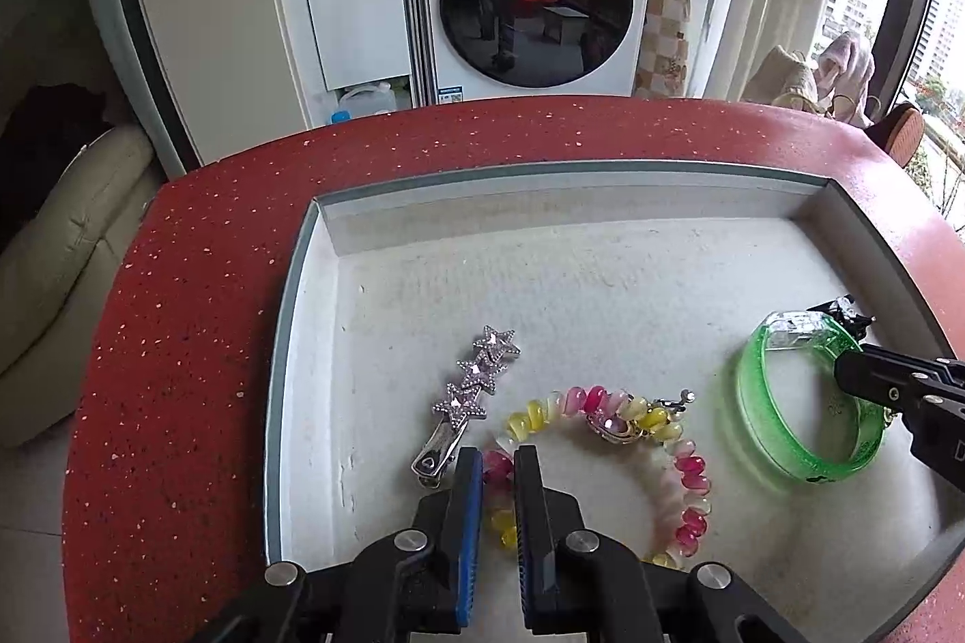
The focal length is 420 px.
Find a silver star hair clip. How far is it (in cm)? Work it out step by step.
Position in the image: (493, 348)
Opposite edges: (444, 395), (484, 417)
Size in pixels = √((484 - 444)² + (417 - 395)²) = 46 px
Real size ≈ 1.5 cm
Depth = focal length × real size / size in pixels = 420 × 1.5 / 46 = 13.7 cm
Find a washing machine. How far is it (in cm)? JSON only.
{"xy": [572, 27], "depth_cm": 84.0}
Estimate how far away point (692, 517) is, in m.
0.112
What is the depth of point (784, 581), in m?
0.106
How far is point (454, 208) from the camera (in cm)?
17.6
